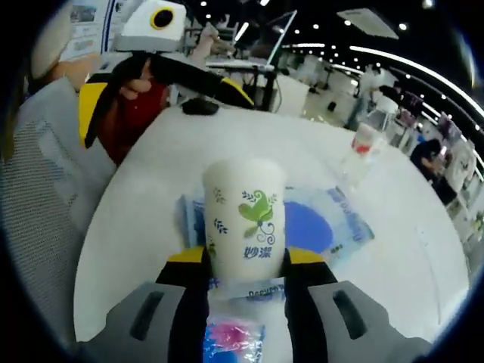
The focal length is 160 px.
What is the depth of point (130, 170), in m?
0.20
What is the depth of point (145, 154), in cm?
23.7
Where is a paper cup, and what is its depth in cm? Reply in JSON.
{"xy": [244, 189], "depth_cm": 9.4}
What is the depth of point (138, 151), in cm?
24.1
